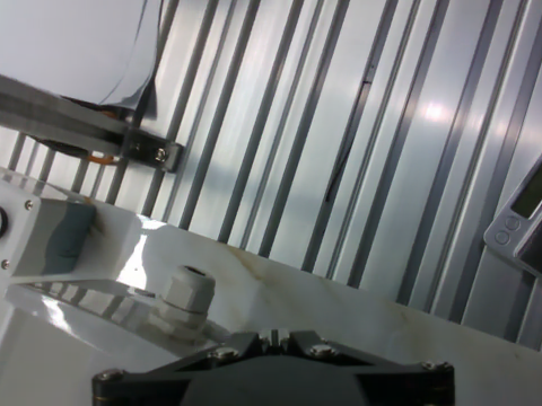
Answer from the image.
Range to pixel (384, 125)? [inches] about 16.4in
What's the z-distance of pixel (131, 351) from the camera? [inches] about 9.4in
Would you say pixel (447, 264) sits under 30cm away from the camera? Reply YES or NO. NO
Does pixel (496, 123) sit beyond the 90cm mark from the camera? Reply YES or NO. NO
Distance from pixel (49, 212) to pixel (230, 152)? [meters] about 0.159m
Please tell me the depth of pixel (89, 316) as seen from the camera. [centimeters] about 24.8cm
